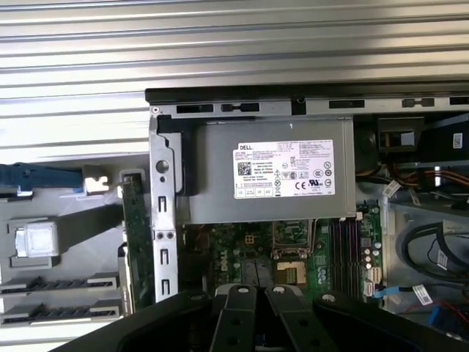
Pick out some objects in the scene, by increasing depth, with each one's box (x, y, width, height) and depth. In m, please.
blue plastic latch: [0, 163, 83, 29]; 0.244 m
green circuit board: [122, 175, 33, 136]; 0.325 m
blue plastic latch: [428, 306, 12, 20]; 0.348 m
black cable: [355, 176, 37, 9]; 0.362 m
green circuit board: [210, 222, 62, 65]; 0.363 m
green circuit board: [358, 205, 25, 92]; 0.367 m
green motherboard: [210, 205, 173, 96]; 0.368 m
green circuit board: [303, 219, 27, 79]; 0.368 m
black cable: [401, 223, 68, 61]; 0.370 m

